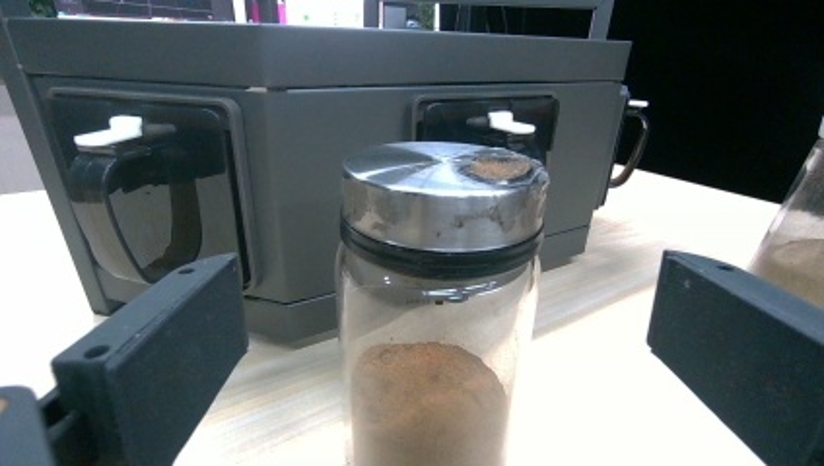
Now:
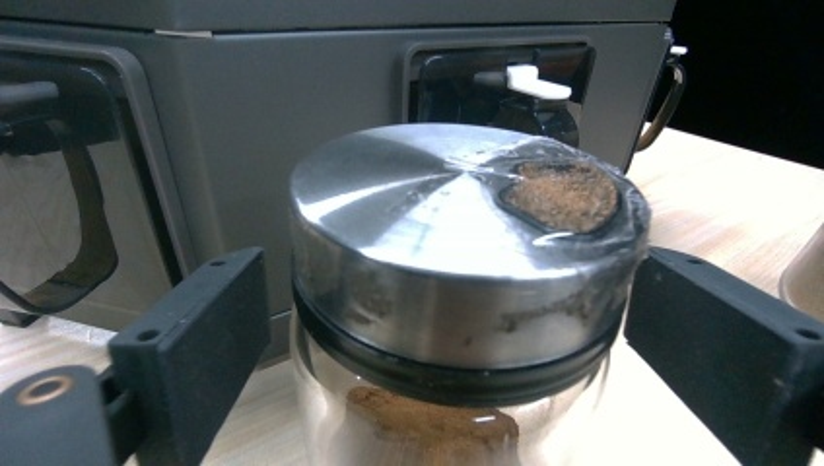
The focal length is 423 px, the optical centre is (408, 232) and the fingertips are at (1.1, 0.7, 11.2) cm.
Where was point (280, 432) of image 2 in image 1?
[313, 389]
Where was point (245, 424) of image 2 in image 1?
[287, 384]
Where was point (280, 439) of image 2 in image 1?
[313, 394]
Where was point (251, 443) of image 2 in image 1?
[292, 396]
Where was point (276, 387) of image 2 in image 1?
[311, 360]
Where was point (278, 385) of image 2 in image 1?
[313, 359]
